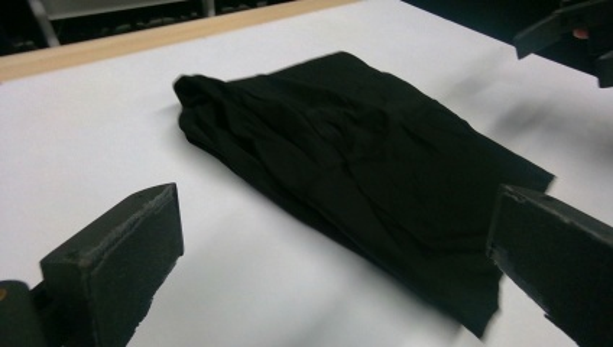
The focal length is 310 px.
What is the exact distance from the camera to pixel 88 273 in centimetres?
5.3

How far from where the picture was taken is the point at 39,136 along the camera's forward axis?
23.6cm

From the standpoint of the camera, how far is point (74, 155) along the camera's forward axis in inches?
8.93

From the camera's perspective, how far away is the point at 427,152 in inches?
10.04

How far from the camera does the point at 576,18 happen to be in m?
0.279

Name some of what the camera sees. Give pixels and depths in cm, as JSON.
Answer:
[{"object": "cloth", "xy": [347, 166], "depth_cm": 22.6}]

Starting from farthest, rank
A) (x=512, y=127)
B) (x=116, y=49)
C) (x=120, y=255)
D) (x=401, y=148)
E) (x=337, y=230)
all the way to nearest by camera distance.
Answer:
1. (x=116, y=49)
2. (x=512, y=127)
3. (x=401, y=148)
4. (x=337, y=230)
5. (x=120, y=255)

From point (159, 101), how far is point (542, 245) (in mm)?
294

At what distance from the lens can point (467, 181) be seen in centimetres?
24.3

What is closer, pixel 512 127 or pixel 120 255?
pixel 120 255

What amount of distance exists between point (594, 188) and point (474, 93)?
0.150 metres

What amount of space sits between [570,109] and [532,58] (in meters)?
0.131

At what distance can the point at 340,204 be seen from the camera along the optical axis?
0.194 meters

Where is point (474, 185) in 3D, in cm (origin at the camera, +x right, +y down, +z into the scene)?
(13.0, 0.9, 24.1)

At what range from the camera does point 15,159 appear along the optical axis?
0.217 metres

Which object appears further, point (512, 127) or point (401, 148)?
point (512, 127)

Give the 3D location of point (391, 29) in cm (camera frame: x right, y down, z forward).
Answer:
(12.6, -21.5, 46.6)

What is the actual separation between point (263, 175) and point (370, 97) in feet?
0.518
